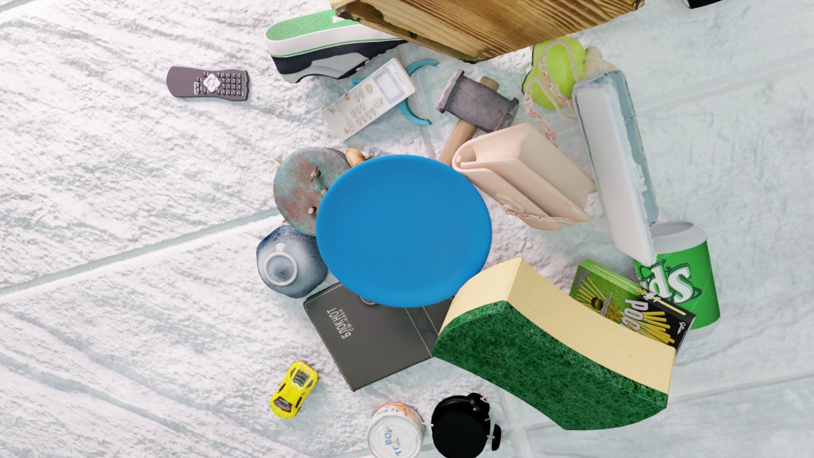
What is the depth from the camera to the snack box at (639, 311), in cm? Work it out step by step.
Edges: (574, 276), (686, 334)
Physical size across the line of sight ≈ 16.1 cm
Size in the image = √((686 - 574)² + (334 - 276)²) = 126 px
Focal length ≈ 580 px
Distance = focal length · physical size / size in the image = 580 · 16.1 / 126 = 74.1 cm
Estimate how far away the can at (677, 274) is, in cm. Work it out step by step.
Edges: (664, 222), (688, 341)
Physical size across the line of sight ≈ 15.5 cm
Size in the image = √((688 - 664)² + (341 - 222)²) = 121 px
Distance = focal length · physical size / size in the image = 580 · 15.5 / 121 = 74.3 cm
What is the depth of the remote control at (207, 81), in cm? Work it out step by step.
Edges: (166, 81), (249, 85)
Physical size across the line of sight ≈ 11.8 cm
Size in the image = √((249 - 166)² + (85 - 81)²) = 83 px
Distance = focal length · physical size / size in the image = 580 · 11.8 / 83 = 82.5 cm
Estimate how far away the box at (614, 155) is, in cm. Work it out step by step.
Edges: (596, 74), (649, 266)
Physical size across the line of sight ≈ 23.0 cm
Size in the image = √((649 - 596)² + (266 - 74)²) = 199 px
Distance = focal length · physical size / size in the image = 580 · 23.0 / 199 = 67.0 cm
